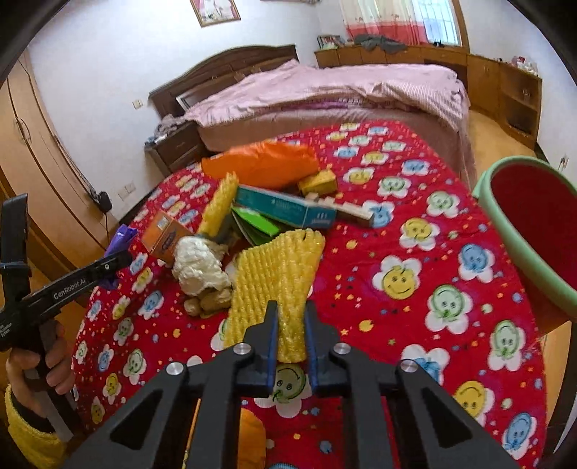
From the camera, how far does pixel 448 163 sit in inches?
24.41

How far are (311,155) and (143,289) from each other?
258 millimetres

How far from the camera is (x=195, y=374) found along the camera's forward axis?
65mm

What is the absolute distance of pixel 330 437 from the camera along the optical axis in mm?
95

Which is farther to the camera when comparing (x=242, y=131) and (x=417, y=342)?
(x=242, y=131)

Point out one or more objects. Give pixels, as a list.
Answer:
- yellow foam net sheet (274, 274)

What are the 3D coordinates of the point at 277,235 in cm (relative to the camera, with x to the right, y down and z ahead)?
(-0.9, -1.2, 17.4)

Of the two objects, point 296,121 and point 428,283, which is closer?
point 428,283

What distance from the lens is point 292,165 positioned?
0.712ft

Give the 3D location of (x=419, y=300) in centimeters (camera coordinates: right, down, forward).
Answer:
(9.2, 3.5, 13.5)

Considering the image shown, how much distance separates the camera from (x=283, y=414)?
11.2 centimetres

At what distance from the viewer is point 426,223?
174 mm

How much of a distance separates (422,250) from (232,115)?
1.53 metres

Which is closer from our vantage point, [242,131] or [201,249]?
[201,249]

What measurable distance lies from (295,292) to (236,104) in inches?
66.16

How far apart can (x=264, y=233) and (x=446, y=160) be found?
2.667 ft

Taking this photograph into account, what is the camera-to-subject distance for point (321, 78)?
1.27 m

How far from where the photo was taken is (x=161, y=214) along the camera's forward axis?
216mm
